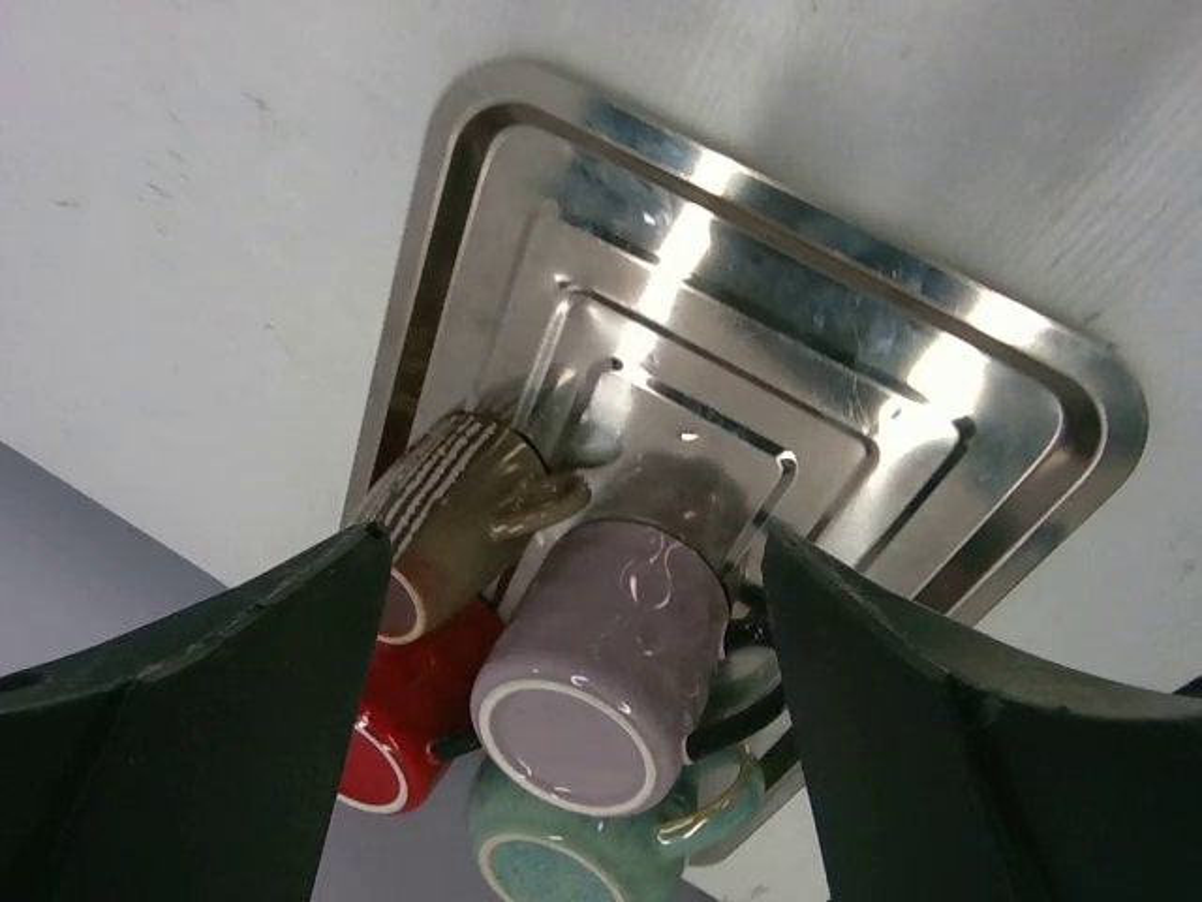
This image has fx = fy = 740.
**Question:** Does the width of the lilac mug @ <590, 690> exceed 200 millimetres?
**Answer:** no

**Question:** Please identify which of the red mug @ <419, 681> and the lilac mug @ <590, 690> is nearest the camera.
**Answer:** Closer: the lilac mug

